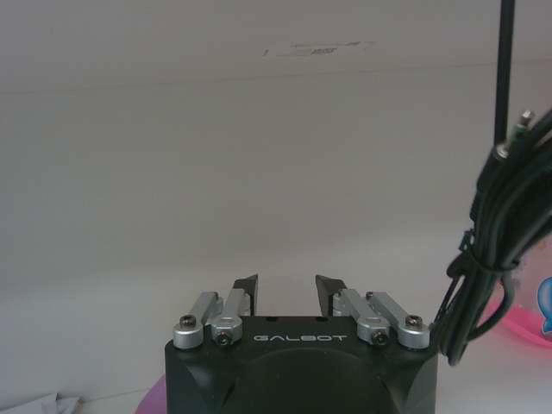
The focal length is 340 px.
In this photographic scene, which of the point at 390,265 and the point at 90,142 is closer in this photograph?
the point at 90,142

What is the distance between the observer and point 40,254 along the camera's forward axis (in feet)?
1.172

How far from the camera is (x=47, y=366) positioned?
369 millimetres

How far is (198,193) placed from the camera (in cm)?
37.6

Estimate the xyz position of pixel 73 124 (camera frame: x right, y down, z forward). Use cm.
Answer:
(-20.2, -8.7, 34.3)

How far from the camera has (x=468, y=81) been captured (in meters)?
0.411

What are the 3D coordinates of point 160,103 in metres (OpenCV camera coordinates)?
(-0.117, -0.112, 0.355)

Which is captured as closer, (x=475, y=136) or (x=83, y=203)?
(x=83, y=203)

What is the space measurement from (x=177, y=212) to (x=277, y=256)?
125 mm

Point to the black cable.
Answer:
(492, 250)

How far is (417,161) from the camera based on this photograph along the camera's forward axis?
41.5 centimetres

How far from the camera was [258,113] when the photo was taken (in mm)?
376

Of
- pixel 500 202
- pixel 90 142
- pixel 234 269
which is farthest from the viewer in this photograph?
pixel 234 269

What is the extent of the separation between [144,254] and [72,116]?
0.162 m

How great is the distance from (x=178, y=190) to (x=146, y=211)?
0.138ft

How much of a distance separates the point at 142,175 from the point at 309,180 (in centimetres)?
18.5

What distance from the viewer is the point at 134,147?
0.357 m

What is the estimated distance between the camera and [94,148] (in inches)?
13.78
